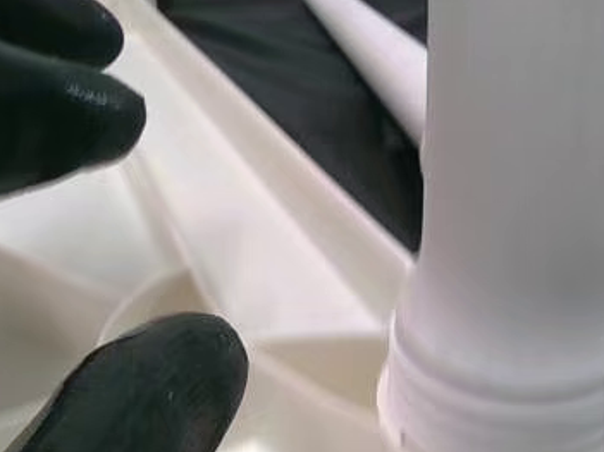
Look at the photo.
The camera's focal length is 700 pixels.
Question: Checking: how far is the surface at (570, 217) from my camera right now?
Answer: 10.0 centimetres

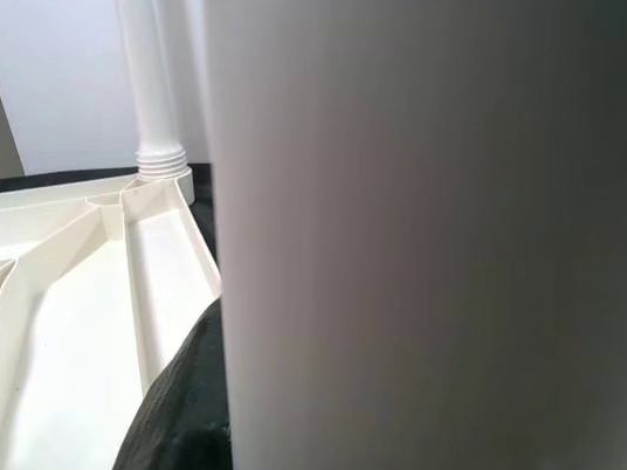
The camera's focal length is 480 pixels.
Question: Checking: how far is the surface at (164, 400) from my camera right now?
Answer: 6.7 centimetres

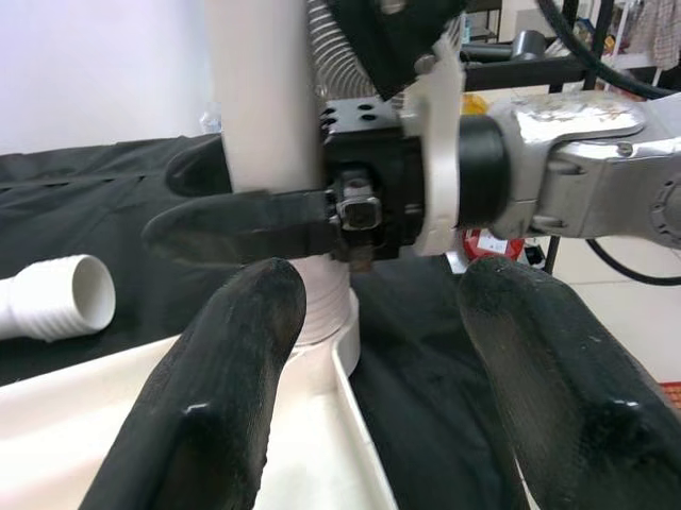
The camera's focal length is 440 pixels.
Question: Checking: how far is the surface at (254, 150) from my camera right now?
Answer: 14.4 centimetres

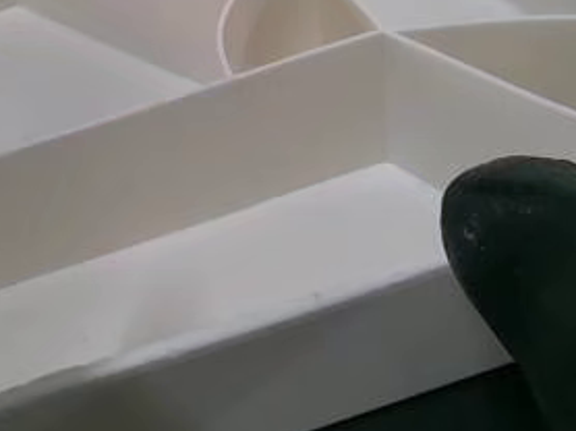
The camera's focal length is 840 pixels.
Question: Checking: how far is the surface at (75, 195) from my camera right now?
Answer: 16.7 centimetres

